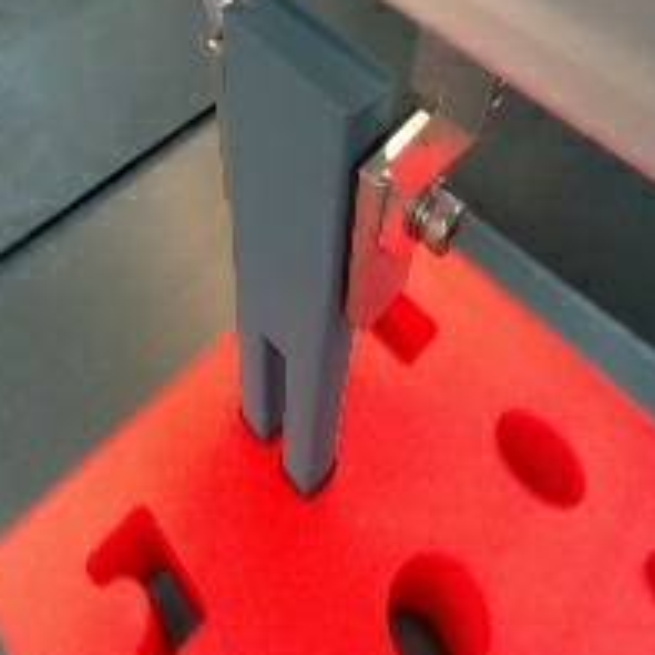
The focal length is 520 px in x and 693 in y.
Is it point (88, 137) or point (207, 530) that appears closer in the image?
point (207, 530)

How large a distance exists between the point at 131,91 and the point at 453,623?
315 millimetres

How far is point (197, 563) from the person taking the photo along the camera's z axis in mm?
182

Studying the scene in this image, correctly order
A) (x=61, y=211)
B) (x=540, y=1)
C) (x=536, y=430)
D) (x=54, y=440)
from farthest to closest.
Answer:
(x=61, y=211) > (x=54, y=440) > (x=536, y=430) > (x=540, y=1)

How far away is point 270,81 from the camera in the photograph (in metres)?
0.116

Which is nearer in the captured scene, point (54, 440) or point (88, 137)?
point (54, 440)

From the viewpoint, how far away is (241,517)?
0.192 metres

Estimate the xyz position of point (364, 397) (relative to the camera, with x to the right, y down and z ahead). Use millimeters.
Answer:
(15, 22, 222)

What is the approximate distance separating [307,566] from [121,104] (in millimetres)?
276

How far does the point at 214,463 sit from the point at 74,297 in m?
0.150

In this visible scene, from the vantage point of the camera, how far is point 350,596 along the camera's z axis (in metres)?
0.182

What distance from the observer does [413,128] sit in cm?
11.0

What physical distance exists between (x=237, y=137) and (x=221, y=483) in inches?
4.16

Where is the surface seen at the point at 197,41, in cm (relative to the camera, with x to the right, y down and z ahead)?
(-9.7, -16.1, 38.2)

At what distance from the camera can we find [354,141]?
0.109 meters

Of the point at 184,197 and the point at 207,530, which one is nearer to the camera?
the point at 207,530

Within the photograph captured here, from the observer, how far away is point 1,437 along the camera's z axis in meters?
0.249

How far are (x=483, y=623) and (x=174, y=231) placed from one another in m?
0.243

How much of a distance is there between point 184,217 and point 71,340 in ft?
0.308

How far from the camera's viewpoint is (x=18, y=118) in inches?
12.13

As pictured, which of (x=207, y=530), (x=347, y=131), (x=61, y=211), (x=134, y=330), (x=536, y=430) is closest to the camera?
(x=347, y=131)

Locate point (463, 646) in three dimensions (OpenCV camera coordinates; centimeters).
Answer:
(5.1, 9.1, 19.9)

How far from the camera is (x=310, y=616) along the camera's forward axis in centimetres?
17.7
